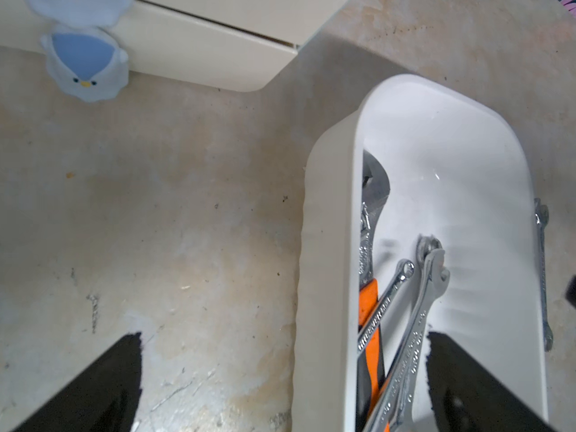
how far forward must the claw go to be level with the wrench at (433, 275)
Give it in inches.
Along the gripper's pointing direction, the wrench at (433, 275) lies ahead of the fingertips by 4.3 inches.
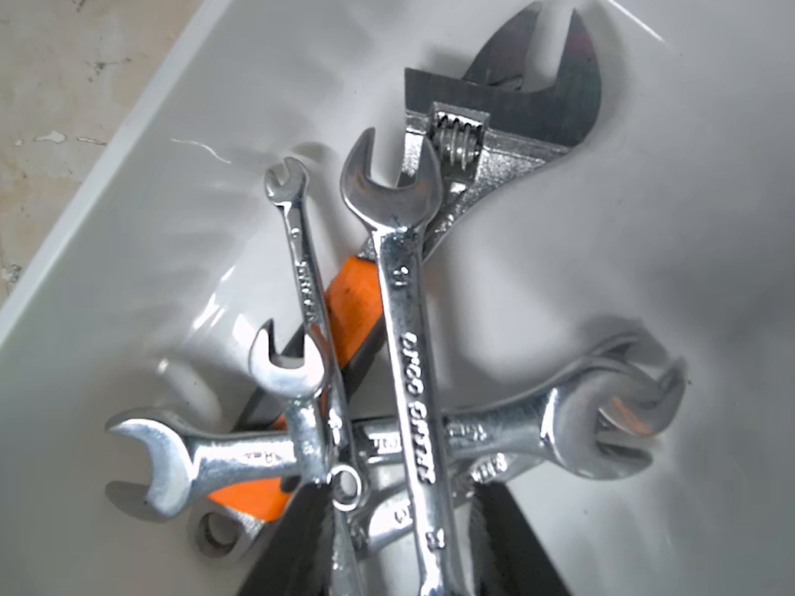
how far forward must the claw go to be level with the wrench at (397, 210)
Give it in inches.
Along the gripper's pointing direction, the wrench at (397, 210) lies ahead of the fingertips by 2.7 inches.
